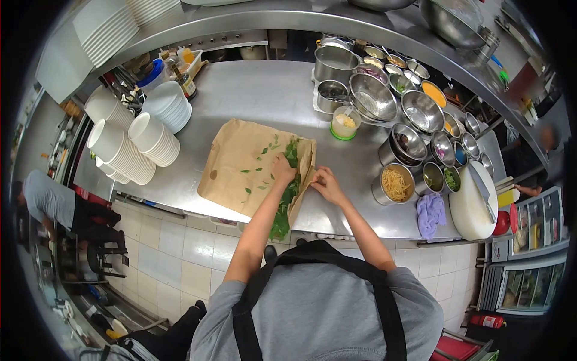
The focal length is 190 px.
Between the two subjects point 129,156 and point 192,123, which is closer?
point 129,156

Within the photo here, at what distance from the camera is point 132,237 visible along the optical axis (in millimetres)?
1400

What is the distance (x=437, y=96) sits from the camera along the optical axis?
658 mm

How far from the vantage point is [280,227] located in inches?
21.50

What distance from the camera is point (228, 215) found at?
57.0 cm

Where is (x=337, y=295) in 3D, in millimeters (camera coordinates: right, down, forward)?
(57, 148, 208)

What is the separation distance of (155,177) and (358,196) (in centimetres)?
84.6

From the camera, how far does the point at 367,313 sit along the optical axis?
0.178m

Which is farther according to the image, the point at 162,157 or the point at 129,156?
the point at 162,157

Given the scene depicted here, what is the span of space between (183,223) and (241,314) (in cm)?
158.4

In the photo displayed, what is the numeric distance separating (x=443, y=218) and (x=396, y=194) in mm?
294

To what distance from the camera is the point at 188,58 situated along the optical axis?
70.2 cm

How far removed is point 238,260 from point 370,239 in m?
0.324

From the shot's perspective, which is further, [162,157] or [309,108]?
[309,108]

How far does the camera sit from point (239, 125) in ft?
2.172

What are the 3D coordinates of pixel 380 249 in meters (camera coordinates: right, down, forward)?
(0.221, 0.167, 0.414)

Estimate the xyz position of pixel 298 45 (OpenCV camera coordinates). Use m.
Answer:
(0.031, -1.150, 1.223)

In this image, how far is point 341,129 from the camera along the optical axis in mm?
647

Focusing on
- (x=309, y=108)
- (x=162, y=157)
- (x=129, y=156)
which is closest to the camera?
(x=129, y=156)

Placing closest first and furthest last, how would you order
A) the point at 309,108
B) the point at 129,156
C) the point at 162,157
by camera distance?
the point at 129,156 < the point at 162,157 < the point at 309,108

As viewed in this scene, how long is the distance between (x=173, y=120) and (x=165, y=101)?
0.091 metres

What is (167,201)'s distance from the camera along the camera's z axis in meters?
0.584

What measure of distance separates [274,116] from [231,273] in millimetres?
597
